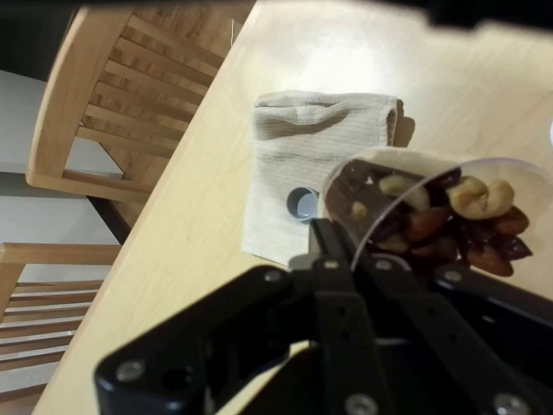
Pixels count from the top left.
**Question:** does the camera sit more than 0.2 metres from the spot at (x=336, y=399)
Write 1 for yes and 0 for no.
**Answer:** 0

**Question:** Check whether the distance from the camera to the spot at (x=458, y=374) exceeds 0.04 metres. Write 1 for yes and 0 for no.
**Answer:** 1

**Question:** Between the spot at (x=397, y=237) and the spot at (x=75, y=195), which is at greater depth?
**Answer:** The spot at (x=75, y=195).

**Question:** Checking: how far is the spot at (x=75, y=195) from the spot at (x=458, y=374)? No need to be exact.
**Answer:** 2.18 metres.

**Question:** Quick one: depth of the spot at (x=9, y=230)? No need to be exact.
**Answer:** 1.54 metres.

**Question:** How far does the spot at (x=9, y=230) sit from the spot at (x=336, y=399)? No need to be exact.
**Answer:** 1.78 metres.

